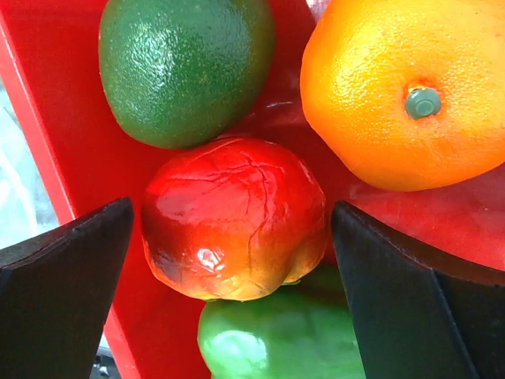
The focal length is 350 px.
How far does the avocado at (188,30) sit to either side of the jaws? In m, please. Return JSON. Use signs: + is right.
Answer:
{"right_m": -0.012}
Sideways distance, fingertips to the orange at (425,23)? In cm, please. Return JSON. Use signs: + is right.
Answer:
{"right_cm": 5.4}
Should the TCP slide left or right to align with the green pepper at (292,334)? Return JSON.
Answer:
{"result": "right"}
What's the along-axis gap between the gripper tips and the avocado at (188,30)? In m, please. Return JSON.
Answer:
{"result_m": 0.021}
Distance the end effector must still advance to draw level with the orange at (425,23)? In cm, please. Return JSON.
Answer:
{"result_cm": 0.5}
